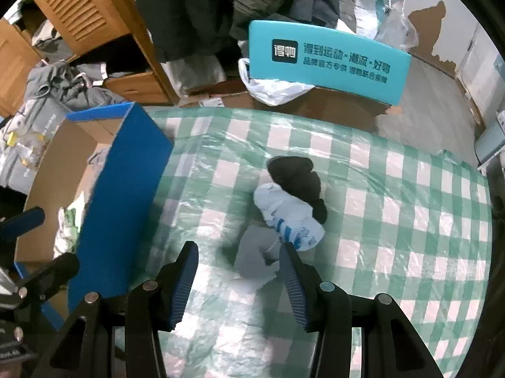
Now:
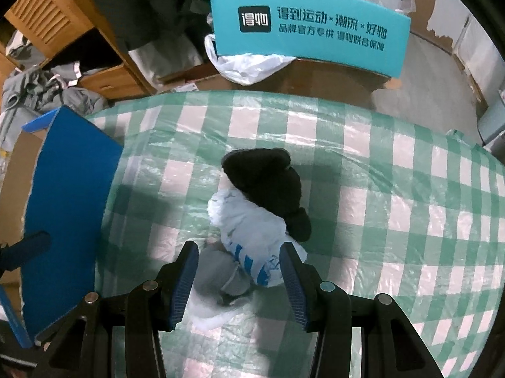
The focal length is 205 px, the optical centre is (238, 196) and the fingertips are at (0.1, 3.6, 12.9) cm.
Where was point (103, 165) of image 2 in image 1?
[158, 158]
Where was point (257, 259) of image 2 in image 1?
[294, 229]
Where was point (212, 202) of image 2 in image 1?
[257, 192]
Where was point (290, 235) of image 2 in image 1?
[313, 217]
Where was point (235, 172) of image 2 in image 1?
[277, 171]
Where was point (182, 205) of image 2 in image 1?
[230, 195]
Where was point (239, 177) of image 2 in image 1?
[280, 174]
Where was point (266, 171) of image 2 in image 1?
[298, 171]
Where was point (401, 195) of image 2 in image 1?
[392, 197]
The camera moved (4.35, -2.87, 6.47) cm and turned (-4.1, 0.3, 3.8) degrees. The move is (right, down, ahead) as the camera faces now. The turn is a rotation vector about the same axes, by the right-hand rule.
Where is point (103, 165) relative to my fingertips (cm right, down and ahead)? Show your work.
In image 1: (158, 158)
Lens distortion: too large to triangulate
Depth by eye ≈ 21.1 cm
Right of the camera ≈ -16.6 cm
Down from the camera ≈ -3.9 cm
From the fingertips = (right, down, depth) − fingertips = (-16.6, -3.9, 21.1) − (0.1, 3.6, 12.9) = (-16.7, -7.5, 8.2) cm
Is that point where the fingertips would close? no
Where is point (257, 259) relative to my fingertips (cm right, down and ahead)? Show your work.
In image 1: (294, 229)
Lens distortion: small
With the camera's turn undone = (294, 229) rotated by (4.1, -0.3, -3.8) degrees = (294, 210)
Shift in y = 210 − 259 = -49 px
Pixels from centre = 210 − 196 = 14 px
Depth = (focal length × move down − pixels from centre × move ahead) ÷ shift = (205 × (-2.87) − 14 × 6.47) ÷ (-49) = (-588.35 − 90.58) ÷ (-49) = -678.93 ÷ (-49) = 13.9 cm
Right of the camera ≈ 1.4 cm
Down from the camera ≈ 4.4 cm
From the fingertips = (right, down, depth) − fingertips = (1.4, 4.4, 13.9) − (0.1, 3.6, 12.9) = (1.3, 0.8, 1.0) cm
Is that point where the fingertips would close? maybe
